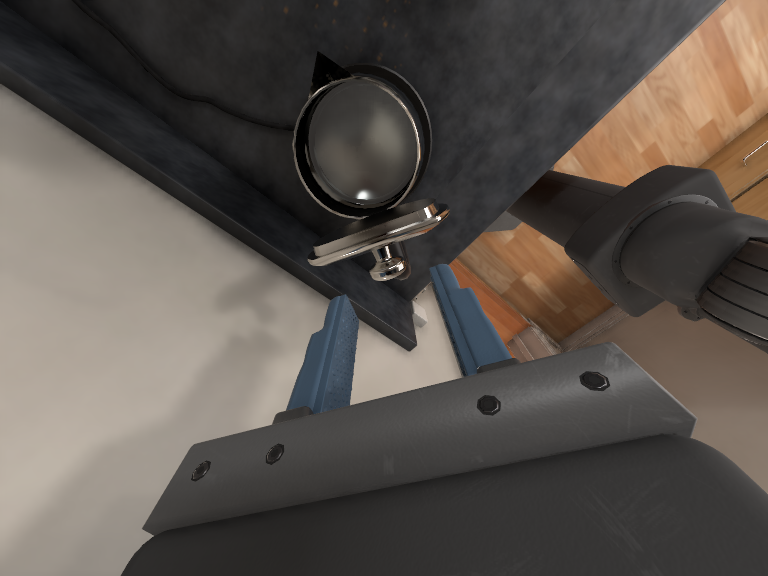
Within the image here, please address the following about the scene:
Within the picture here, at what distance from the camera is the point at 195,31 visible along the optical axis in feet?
0.963

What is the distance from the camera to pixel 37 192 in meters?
0.188

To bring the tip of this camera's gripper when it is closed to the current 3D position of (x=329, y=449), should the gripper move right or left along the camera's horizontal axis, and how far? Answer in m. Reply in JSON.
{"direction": "left", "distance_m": 0.017}

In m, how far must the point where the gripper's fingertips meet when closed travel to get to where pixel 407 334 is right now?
0.231

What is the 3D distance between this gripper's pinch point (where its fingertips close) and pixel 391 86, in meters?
0.166

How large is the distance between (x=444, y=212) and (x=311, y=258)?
8.1 cm

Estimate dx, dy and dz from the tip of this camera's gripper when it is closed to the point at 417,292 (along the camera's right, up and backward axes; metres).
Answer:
(0.051, -0.003, -0.302)

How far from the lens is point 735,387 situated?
1.058 metres

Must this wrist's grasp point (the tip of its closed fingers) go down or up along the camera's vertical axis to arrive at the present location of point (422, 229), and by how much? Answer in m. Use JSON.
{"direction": "up", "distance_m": 0.035}

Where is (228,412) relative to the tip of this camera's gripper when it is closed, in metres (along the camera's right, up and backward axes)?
(-0.102, -0.073, -0.018)

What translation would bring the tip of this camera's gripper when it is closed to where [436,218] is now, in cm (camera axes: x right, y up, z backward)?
(2.3, 4.1, 1.0)

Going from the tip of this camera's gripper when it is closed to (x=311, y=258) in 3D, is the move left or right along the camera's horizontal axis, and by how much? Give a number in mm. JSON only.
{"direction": "left", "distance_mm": 47}

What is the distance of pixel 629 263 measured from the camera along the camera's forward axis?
0.478m

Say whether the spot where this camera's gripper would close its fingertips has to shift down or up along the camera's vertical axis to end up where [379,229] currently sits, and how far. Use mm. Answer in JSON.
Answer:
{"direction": "up", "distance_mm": 37}

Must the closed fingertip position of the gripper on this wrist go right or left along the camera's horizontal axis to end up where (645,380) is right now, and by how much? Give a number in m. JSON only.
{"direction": "right", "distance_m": 0.044}

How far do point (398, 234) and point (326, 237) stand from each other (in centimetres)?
5.9

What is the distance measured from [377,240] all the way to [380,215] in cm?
4.8

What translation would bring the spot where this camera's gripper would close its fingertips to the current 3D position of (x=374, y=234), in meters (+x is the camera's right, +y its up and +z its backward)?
(-0.010, 0.034, 0.001)

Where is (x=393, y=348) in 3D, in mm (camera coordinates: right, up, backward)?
(12, -79, -362)

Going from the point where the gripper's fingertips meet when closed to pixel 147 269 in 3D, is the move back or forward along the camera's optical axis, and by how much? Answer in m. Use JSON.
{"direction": "forward", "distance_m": 0.049}
